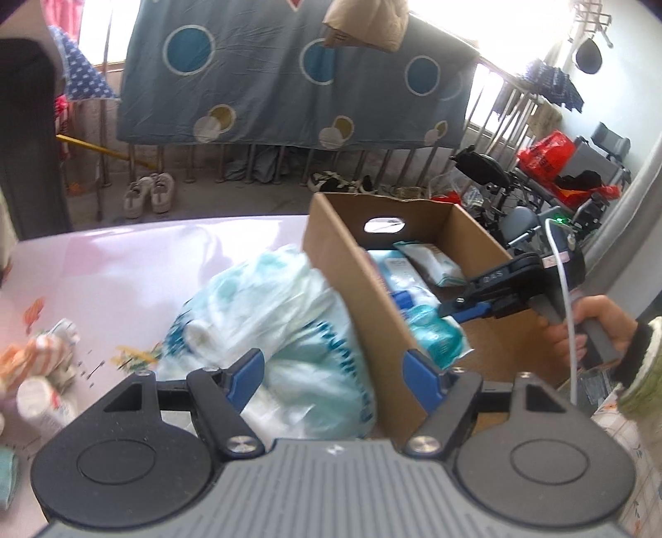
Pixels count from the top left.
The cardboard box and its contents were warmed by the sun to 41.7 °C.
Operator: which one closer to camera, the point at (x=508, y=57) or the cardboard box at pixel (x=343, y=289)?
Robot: the cardboard box at pixel (x=343, y=289)
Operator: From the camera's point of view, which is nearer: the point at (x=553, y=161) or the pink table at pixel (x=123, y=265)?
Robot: the pink table at pixel (x=123, y=265)
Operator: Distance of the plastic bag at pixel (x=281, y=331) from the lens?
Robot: around 0.252 metres
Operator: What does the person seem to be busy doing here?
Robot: They seem to be using hand-held grippers to move packaged items into or out of a cardboard box.
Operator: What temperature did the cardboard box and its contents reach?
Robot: 41.7 °C
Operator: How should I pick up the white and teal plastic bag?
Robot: Gently pinch a gathered fold, without tearing it.
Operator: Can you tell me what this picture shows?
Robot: A hand-held gripper points at a pinkish table with a plastic bag and an open cardboard box of packages, while a person's hand holds another gripper over the box, with laundry on a railing and a wheelchair behind.
